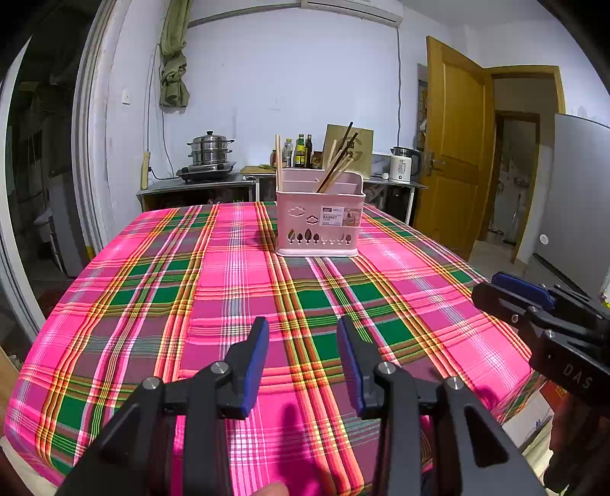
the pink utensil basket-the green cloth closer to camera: pink utensil basket
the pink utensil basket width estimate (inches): 5.4
